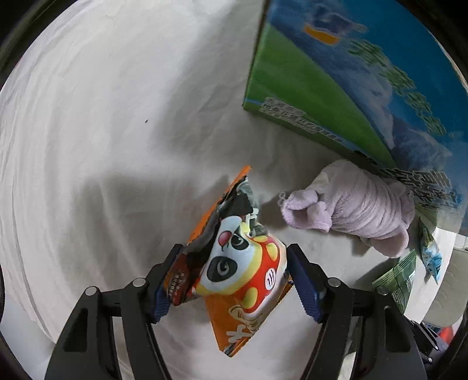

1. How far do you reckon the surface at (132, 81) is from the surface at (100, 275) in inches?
About 16.2 in.
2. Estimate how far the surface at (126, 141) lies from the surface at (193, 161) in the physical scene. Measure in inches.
Roughly 5.4 in.
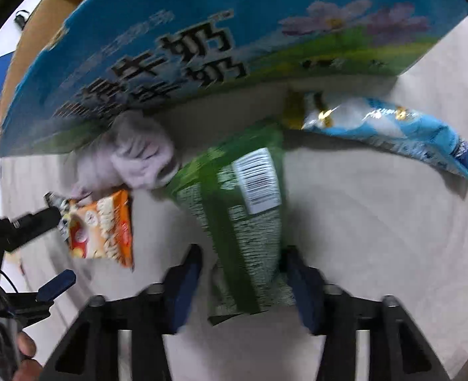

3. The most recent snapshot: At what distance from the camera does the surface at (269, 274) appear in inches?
Approximately 4.4 in.
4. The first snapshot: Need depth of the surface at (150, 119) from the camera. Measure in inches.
The surface at (150, 119) sits about 10.5 in away.
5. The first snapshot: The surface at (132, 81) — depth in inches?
10.1 in from the camera.
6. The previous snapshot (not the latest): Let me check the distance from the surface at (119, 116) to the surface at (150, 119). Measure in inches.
Around 2.9 in, point to point.
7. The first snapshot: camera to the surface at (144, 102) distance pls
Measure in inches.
It's 10.4 in away.
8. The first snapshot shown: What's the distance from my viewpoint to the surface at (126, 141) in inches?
I'd say 10.5 in.
